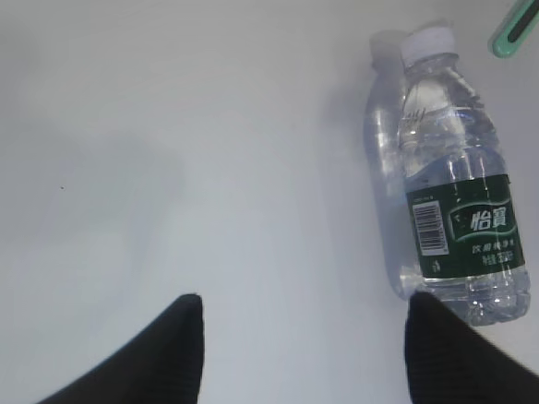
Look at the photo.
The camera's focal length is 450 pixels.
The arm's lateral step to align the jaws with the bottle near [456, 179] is 8.8 centimetres to the right.
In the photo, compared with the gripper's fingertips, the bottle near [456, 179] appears higher.
